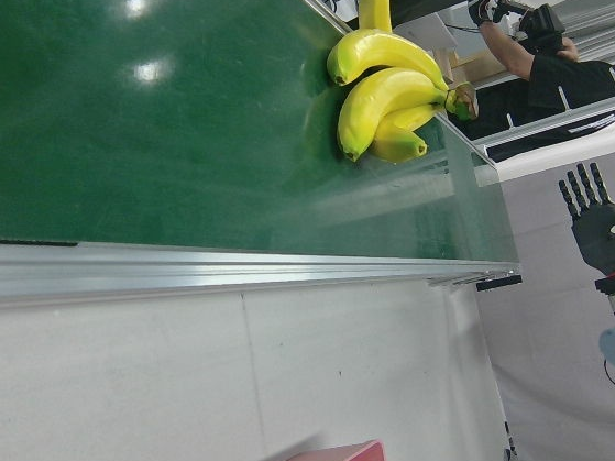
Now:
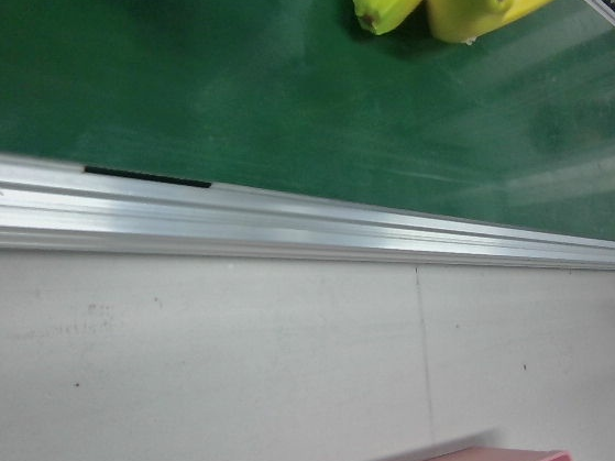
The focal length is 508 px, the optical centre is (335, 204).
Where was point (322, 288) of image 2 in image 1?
[154, 325]
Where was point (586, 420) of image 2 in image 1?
[391, 412]
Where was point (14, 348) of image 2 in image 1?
out of view
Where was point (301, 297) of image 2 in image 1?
[133, 336]
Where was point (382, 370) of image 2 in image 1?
[215, 396]
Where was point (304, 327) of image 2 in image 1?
[137, 365]
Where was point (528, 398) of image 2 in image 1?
[344, 401]
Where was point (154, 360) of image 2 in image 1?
out of view
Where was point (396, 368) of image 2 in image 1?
[228, 391]
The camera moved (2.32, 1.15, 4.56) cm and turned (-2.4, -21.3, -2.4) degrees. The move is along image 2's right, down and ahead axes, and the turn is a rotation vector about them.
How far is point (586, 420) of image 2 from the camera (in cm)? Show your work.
In image 1: (391, 412)
Lens distortion: small
Without the rotation = (391, 412) rotated by (2.4, 21.3, 2.4) degrees = (588, 416)
Parallax in y = 416 − 420 = -4 px, too small to triangulate
Depth ≈ 78.1 cm
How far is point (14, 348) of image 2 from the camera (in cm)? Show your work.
In image 1: out of view, so can't triangulate
Depth ≈ 31.1 cm
